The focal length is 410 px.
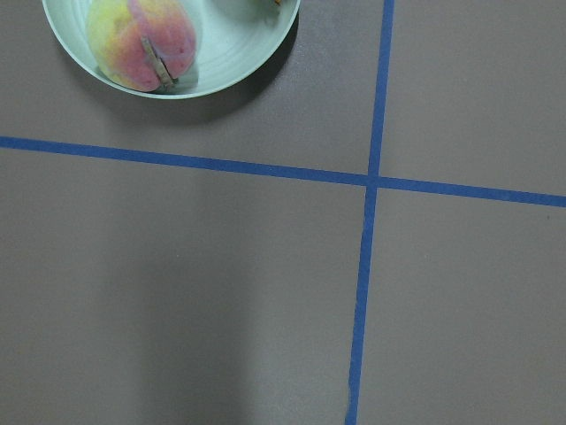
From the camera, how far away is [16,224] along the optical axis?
362 millimetres

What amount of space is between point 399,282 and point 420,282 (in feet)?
0.063

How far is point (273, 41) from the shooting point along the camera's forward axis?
0.360 m

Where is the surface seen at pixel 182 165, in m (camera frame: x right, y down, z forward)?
(-0.091, -0.042, 0.369)

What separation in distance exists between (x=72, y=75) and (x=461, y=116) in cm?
36.1

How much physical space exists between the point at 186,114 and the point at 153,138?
0.037 metres

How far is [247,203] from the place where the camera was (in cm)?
36.9

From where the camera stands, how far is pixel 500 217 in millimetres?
374

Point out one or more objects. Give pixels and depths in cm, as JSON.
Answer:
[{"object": "peach", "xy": [141, 40], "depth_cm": 30.4}]

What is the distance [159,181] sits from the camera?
36.9 cm

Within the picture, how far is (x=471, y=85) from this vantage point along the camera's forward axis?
1.255ft

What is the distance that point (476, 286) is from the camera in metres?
0.369

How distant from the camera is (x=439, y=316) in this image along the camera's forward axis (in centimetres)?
36.7

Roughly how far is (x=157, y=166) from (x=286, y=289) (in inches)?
6.31

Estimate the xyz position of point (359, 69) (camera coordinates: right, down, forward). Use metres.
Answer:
(0.071, -0.132, 0.380)
